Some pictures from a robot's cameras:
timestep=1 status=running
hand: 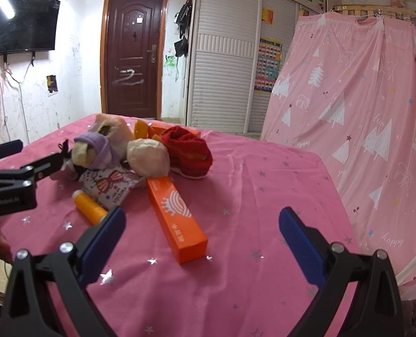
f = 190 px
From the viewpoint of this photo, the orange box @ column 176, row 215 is 6 inches away.
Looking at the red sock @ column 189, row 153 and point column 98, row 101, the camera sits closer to the red sock @ column 189, row 153.
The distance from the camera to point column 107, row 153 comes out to 7 inches.
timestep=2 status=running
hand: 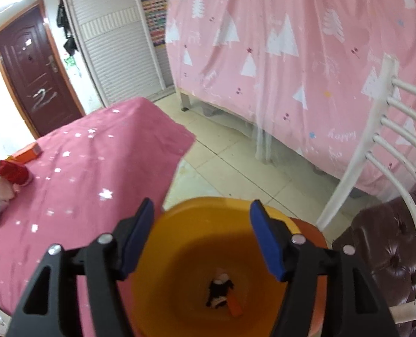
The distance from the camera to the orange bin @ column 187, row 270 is 14 inches.
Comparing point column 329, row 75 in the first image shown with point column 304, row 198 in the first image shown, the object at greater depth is point column 329, row 75 in the first image shown.
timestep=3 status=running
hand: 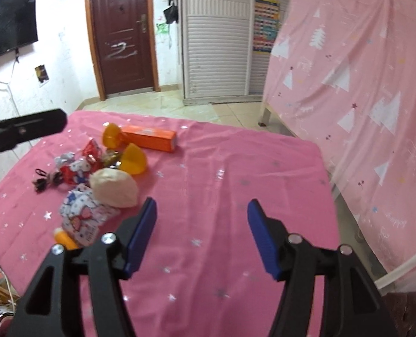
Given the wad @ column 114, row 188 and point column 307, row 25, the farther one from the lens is point column 307, row 25.
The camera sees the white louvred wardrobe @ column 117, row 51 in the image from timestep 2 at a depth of 59 inches.
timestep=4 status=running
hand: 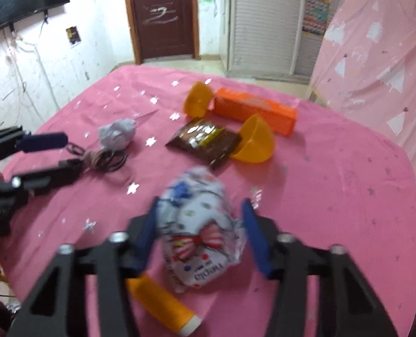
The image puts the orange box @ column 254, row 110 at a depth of 7 inches.
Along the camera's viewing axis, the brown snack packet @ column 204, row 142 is 6 inches out.
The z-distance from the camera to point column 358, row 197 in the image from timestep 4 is 5 inches.
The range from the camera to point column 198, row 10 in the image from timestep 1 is 54 inches.
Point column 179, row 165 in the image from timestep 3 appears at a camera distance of 10 inches.
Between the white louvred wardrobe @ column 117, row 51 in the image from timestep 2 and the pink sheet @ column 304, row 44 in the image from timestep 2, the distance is 70 inches.
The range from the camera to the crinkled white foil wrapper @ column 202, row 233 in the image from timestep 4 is 4 inches.
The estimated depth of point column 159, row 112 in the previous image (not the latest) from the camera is 76 inches.
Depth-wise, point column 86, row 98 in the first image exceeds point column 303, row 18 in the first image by 42 inches.
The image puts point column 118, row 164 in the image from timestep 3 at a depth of 9 inches.
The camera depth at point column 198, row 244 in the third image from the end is 13 inches.
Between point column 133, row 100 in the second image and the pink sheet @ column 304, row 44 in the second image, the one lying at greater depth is the pink sheet @ column 304, row 44 in the second image.
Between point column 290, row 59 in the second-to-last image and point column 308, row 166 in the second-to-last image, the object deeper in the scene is point column 290, row 59 in the second-to-last image.
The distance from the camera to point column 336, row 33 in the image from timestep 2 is 19 inches.
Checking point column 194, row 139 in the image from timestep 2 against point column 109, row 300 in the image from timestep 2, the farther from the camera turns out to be point column 194, row 139 in the image from timestep 2.
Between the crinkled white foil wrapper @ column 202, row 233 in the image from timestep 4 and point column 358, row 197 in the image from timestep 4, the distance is 6 inches.
